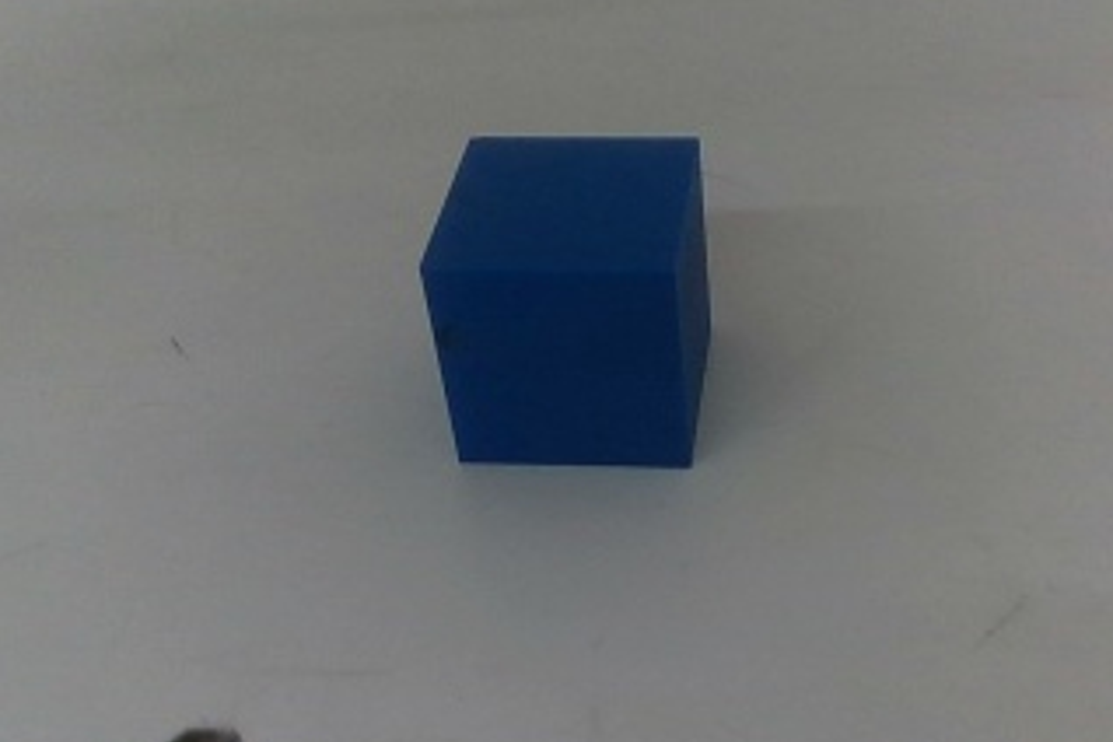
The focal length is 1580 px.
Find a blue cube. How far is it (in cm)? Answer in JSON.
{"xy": [568, 292], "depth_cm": 30.9}
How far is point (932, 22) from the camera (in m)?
0.49
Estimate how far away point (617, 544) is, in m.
0.32
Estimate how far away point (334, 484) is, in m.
0.34
